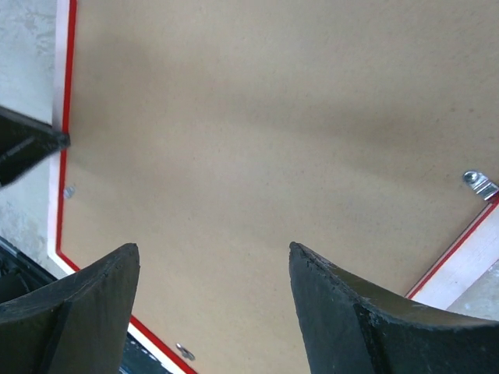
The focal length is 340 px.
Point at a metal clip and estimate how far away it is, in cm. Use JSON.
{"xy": [479, 183], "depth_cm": 16.8}
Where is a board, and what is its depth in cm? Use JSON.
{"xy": [285, 117], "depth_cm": 21.6}
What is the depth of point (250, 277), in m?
0.259
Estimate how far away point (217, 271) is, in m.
0.276
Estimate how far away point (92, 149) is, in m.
0.327
